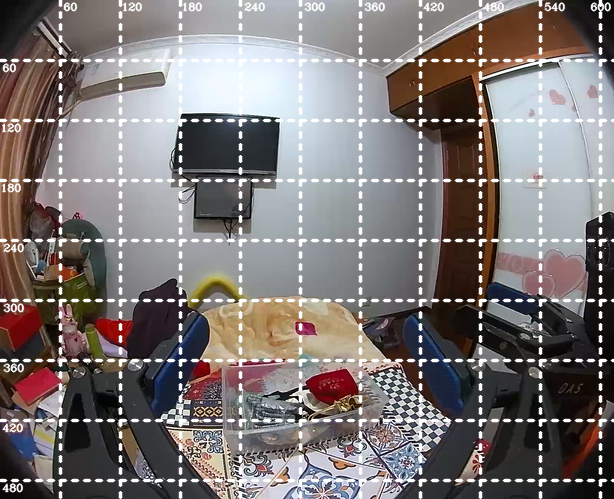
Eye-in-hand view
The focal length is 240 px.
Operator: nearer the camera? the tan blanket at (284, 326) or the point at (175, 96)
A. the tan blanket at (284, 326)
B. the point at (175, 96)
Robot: A
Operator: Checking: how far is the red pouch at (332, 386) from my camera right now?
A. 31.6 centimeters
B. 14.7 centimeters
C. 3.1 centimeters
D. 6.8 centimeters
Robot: A
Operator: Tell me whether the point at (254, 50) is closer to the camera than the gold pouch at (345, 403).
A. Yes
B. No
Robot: B
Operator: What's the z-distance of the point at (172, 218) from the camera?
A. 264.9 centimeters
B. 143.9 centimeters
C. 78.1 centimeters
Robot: B
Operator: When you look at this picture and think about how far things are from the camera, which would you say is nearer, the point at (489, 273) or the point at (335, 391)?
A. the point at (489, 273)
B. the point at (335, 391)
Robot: B
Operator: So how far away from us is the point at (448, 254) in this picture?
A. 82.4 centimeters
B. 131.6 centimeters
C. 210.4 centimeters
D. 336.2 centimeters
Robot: C
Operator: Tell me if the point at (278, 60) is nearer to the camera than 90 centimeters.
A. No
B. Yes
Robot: A
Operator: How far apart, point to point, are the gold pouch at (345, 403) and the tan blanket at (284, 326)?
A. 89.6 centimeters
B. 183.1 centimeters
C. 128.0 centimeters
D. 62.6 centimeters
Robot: D
